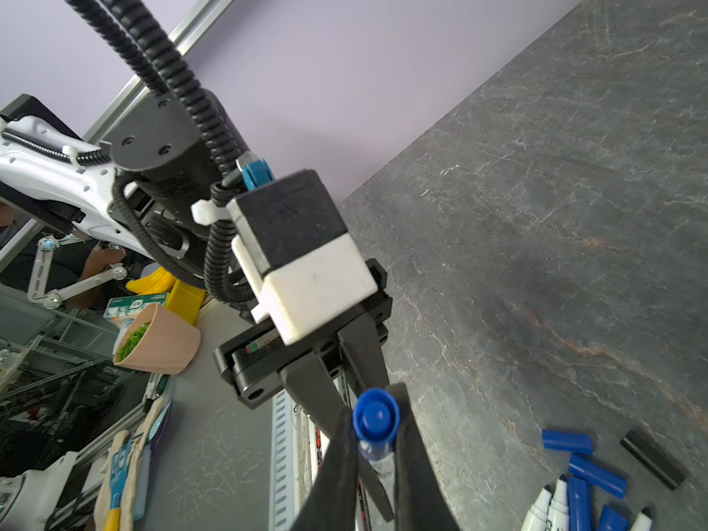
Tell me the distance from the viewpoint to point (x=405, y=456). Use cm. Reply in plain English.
Point (x=405, y=456) appears at a camera distance of 7.0 centimetres.

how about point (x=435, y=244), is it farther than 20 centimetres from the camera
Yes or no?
yes

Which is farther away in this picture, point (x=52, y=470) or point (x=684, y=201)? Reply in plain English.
Depth comparison of point (x=52, y=470) and point (x=684, y=201): the farther is point (x=52, y=470).

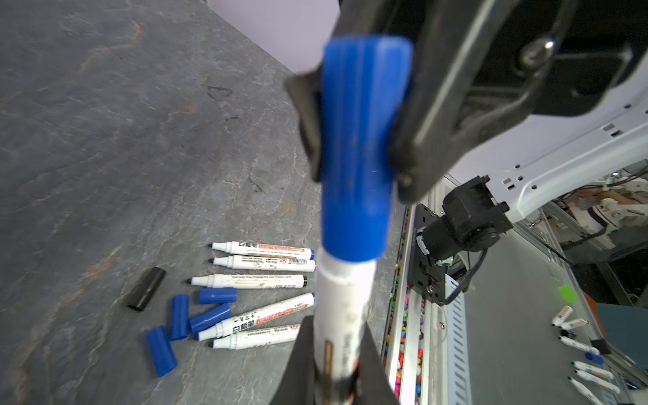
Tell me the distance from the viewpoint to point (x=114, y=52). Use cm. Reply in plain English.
Point (x=114, y=52) appears at a camera distance of 34.4 centimetres.

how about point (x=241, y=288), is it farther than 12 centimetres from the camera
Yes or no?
yes

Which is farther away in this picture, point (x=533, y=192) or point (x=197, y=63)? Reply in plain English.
Depth comparison of point (x=533, y=192) and point (x=197, y=63): the farther is point (x=197, y=63).

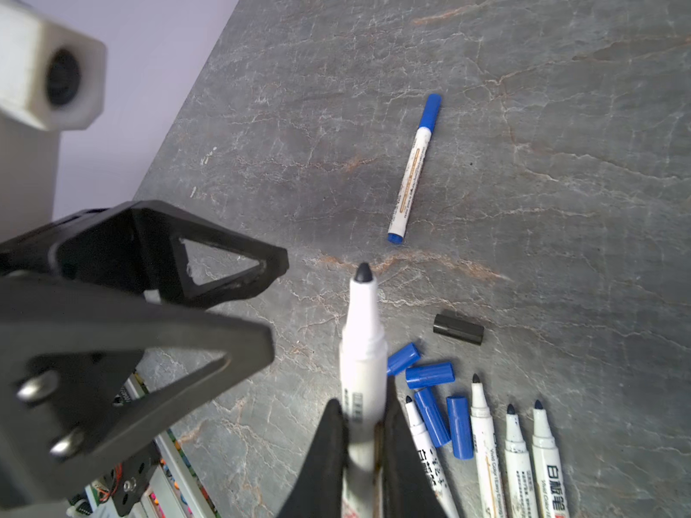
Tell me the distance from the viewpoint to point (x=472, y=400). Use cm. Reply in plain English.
Point (x=472, y=400) appears at a camera distance of 19.5 centimetres.

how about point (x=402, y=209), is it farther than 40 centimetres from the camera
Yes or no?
no

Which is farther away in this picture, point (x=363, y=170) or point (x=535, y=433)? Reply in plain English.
Depth comparison of point (x=363, y=170) and point (x=535, y=433): the farther is point (x=363, y=170).

